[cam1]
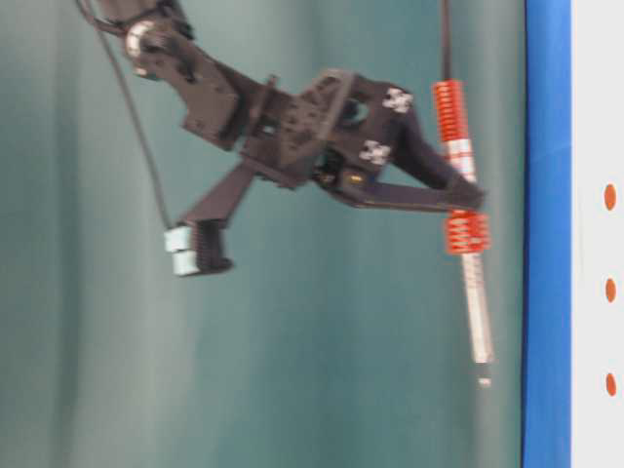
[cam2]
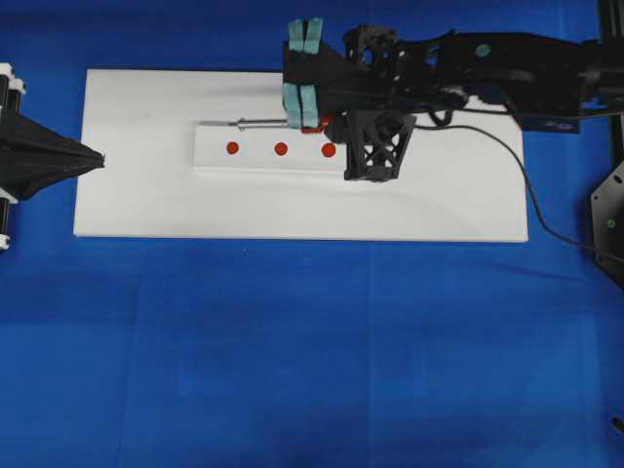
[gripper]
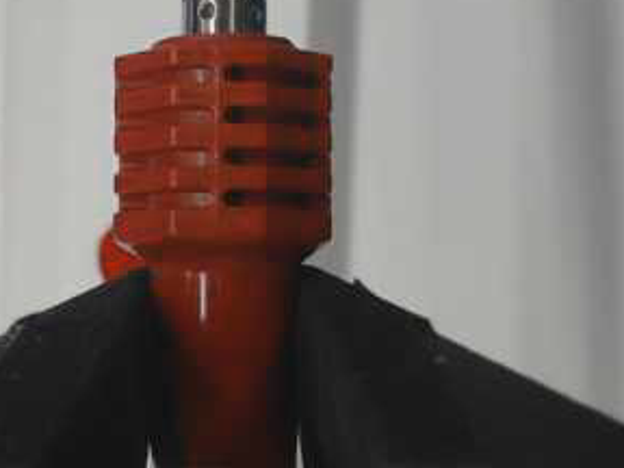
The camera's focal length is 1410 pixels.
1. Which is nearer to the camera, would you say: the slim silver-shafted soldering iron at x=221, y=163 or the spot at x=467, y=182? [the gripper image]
slim silver-shafted soldering iron at x=221, y=163
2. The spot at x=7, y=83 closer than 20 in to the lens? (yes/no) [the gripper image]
yes
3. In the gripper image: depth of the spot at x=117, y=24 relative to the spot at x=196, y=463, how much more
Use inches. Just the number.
4.4
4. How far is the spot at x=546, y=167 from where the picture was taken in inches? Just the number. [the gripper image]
11.1
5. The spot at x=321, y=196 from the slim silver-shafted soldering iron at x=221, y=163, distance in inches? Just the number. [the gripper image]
0.5
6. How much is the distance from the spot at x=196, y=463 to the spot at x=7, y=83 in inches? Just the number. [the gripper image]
5.3
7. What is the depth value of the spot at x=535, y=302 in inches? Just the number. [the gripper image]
11.2
